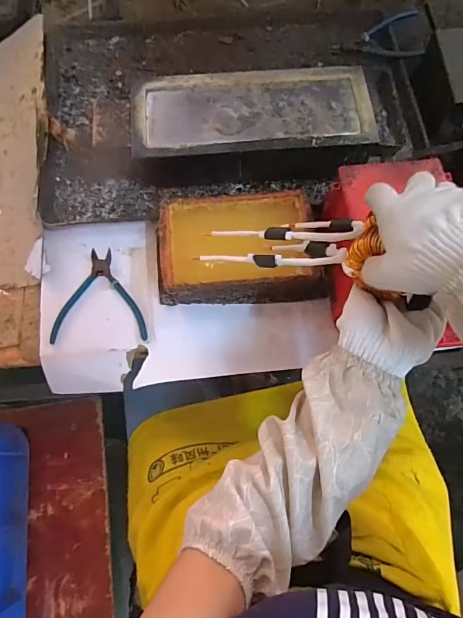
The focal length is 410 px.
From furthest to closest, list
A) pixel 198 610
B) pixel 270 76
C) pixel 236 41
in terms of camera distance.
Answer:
pixel 236 41 > pixel 270 76 > pixel 198 610

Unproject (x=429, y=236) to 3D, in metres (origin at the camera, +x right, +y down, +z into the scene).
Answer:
(0.145, -0.053, 0.303)

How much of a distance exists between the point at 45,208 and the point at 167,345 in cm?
28.0

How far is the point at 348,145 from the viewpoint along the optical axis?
574 mm

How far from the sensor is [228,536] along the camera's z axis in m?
0.321

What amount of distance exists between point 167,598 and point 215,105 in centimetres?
57.8

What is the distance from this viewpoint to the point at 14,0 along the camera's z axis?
0.710 metres

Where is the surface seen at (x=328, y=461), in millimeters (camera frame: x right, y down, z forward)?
(79, 123, 334)

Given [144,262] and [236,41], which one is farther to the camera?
[236,41]

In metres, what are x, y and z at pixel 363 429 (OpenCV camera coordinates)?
(0.107, 0.098, 0.336)

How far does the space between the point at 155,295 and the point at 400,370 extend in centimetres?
34.2

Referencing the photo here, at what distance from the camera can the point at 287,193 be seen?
0.562 m

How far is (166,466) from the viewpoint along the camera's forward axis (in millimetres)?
556

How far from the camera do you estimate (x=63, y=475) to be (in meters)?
0.613

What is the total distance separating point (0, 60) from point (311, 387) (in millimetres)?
765

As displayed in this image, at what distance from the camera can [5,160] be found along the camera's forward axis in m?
0.668

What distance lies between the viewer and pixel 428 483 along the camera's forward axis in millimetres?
539

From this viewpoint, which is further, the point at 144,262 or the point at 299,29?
the point at 299,29

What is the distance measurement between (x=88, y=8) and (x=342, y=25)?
1.571ft

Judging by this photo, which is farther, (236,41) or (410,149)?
(236,41)

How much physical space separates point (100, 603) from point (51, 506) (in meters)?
0.145

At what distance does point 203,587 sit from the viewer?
29.6 cm

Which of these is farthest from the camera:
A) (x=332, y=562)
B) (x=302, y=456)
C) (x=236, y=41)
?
(x=236, y=41)
